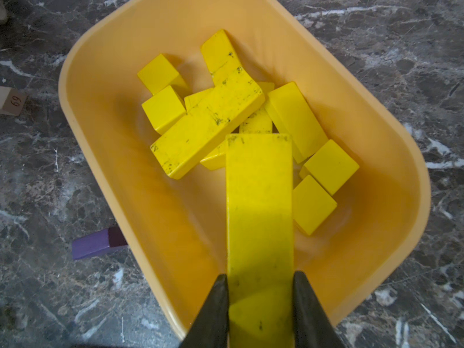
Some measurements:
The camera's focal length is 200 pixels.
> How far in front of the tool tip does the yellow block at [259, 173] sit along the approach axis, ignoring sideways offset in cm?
around 1.2 centimeters
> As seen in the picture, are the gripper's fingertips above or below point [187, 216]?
below
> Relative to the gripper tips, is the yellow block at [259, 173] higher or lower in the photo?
higher
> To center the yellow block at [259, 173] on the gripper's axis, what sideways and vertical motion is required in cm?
0.1 centimeters to the left and 5.0 centimeters up
